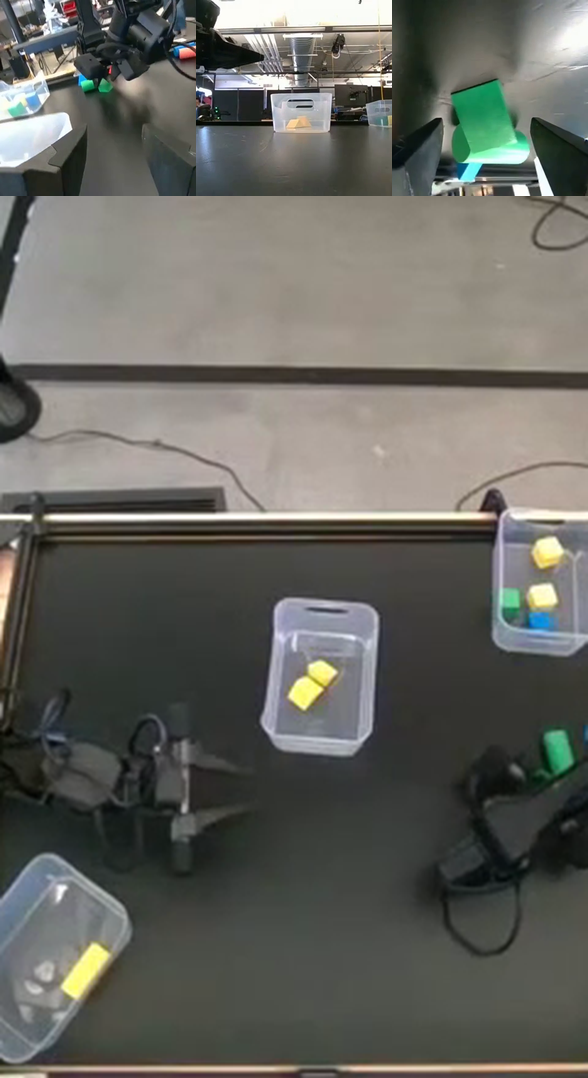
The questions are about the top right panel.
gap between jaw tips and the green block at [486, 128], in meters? Approximately 0.004 meters
